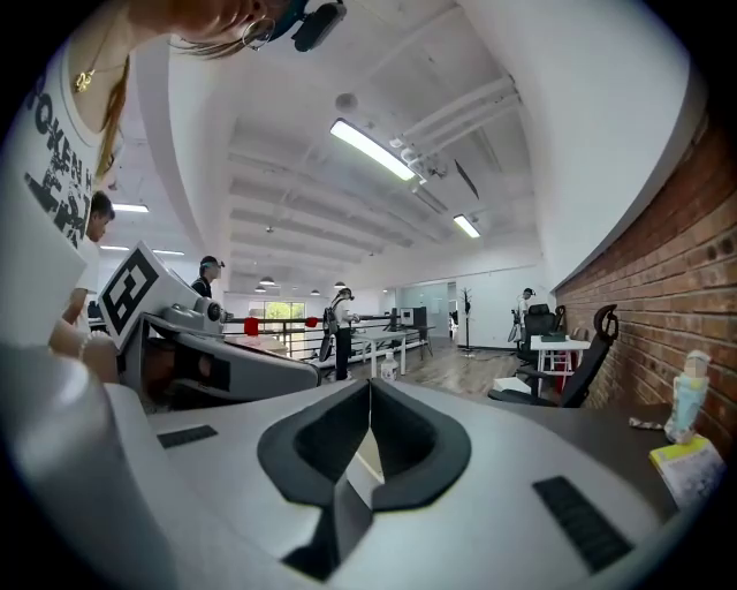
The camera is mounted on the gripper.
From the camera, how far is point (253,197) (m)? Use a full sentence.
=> The z-distance from the camera to point (253,197) is 2.94 m.
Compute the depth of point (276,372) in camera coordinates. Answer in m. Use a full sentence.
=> The distance from the camera to point (276,372) is 0.10 m.
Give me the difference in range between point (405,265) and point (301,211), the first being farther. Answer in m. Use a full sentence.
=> The depth gap between point (301,211) and the farther point (405,265) is 2.58 m.
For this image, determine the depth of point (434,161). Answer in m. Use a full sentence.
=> Along the camera's viewing axis, point (434,161) is 1.97 m out.
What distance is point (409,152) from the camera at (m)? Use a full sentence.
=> From the lens, point (409,152) is about 1.55 m away.
